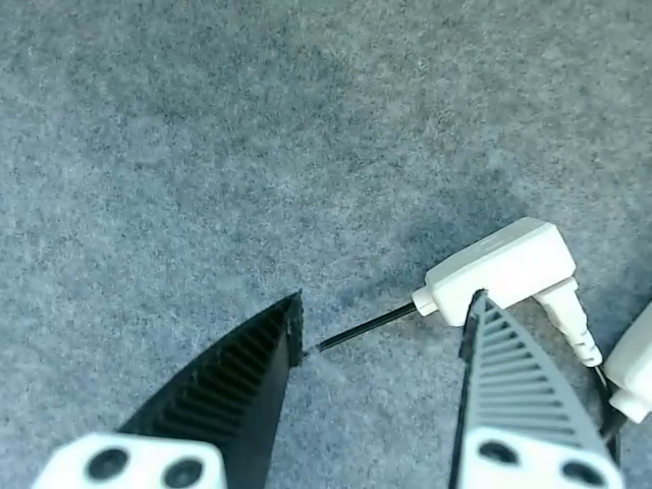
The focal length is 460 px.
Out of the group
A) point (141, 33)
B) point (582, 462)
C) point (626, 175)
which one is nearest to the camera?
point (582, 462)

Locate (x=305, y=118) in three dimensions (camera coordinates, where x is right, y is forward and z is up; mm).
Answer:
(-9, 210, 58)

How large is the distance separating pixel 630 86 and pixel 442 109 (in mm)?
77

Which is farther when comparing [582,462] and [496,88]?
[496,88]

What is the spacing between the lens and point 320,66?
0.686ft

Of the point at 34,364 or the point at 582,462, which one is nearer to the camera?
the point at 582,462

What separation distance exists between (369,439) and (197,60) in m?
0.19

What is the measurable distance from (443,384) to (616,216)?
100mm

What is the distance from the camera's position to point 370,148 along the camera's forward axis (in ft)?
0.67

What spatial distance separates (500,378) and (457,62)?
15.3 cm

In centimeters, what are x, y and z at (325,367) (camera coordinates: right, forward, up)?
(0.1, 20.6, -5.4)

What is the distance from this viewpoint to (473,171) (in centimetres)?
19.9

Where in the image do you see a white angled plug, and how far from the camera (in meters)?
(504, 269), 0.166 meters

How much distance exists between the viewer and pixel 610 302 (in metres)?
0.19

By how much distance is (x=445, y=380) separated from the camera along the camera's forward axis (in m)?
0.20

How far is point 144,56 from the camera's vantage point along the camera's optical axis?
0.22 m

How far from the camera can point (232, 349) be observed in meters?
0.11

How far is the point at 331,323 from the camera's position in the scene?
0.21 metres
